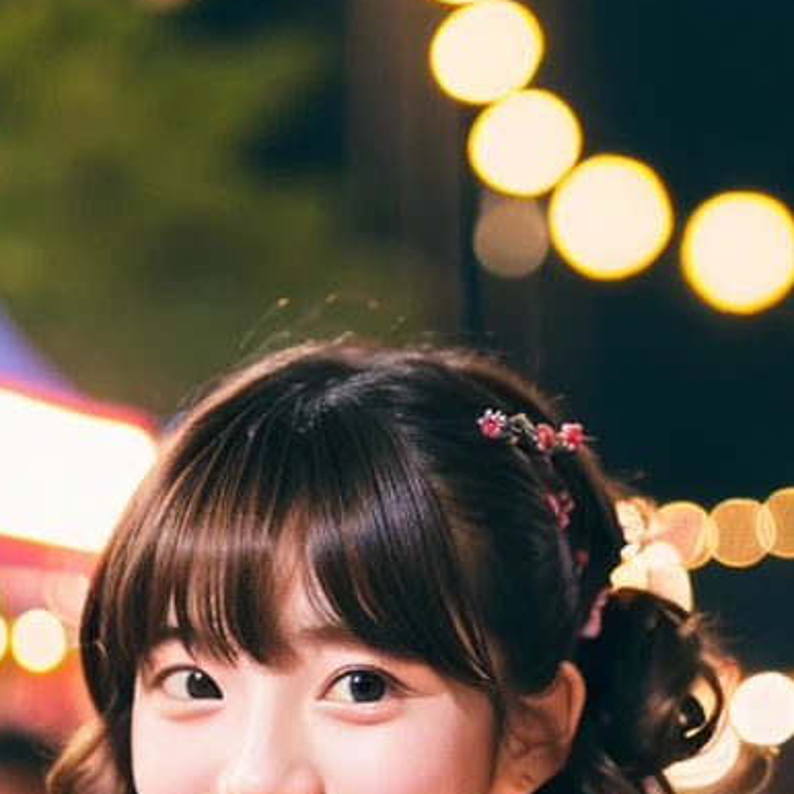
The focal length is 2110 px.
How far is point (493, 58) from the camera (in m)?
4.37
